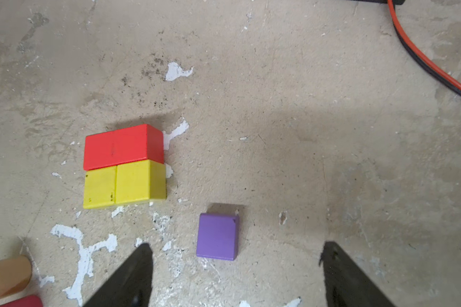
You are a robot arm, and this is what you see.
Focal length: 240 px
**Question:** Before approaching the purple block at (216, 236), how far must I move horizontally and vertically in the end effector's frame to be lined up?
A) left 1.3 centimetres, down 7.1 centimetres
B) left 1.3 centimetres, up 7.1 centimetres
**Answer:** A) left 1.3 centimetres, down 7.1 centimetres

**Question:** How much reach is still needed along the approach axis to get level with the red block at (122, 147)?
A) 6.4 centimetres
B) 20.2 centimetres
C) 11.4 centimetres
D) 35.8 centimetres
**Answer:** C) 11.4 centimetres

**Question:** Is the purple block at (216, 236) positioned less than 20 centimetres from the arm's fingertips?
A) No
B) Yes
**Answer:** B) Yes

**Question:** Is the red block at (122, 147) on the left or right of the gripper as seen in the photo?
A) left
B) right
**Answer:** A) left

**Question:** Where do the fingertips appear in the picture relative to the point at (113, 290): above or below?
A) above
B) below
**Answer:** A) above

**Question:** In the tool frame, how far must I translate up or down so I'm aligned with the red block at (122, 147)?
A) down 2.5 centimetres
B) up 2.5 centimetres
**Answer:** A) down 2.5 centimetres

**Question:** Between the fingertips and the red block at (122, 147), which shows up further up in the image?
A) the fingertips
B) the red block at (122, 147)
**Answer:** B) the red block at (122, 147)

